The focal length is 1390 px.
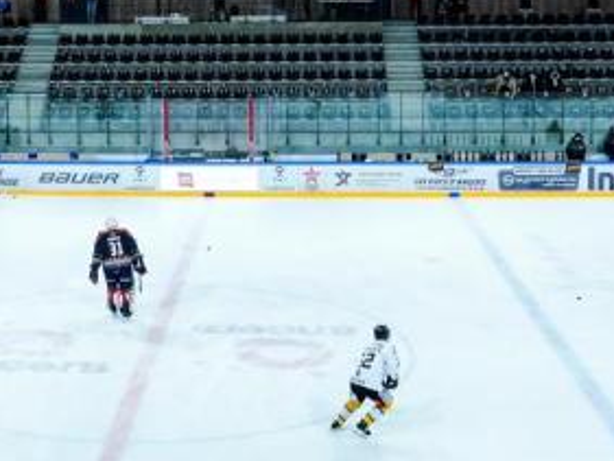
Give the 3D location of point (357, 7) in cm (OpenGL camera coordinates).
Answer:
(141, 631, -3933)

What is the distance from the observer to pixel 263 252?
20.8 metres

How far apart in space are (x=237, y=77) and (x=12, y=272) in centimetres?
1472

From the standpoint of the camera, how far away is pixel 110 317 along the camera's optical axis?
16082mm

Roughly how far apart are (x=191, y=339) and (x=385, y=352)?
13.3 feet

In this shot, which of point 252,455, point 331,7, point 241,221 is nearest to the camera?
point 252,455

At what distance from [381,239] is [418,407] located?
9.59 m

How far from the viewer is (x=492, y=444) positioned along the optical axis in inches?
453

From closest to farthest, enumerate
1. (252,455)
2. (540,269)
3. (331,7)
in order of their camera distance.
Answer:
(252,455), (540,269), (331,7)

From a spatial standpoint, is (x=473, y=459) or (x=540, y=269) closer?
(x=473, y=459)

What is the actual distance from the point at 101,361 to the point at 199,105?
14558mm

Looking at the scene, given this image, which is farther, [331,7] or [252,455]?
[331,7]

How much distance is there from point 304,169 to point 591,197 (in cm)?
551

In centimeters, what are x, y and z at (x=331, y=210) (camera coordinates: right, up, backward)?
(43, 36, -2553)

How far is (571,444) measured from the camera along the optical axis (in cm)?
1157

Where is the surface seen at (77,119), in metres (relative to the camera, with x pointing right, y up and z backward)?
(-4.72, 2.29, -28.25)

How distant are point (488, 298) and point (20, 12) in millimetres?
26793

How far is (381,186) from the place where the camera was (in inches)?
1091

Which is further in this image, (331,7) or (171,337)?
(331,7)

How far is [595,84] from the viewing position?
31514 millimetres

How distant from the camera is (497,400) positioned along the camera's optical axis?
12825mm

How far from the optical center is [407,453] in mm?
11239

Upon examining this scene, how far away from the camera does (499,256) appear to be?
20.5 metres
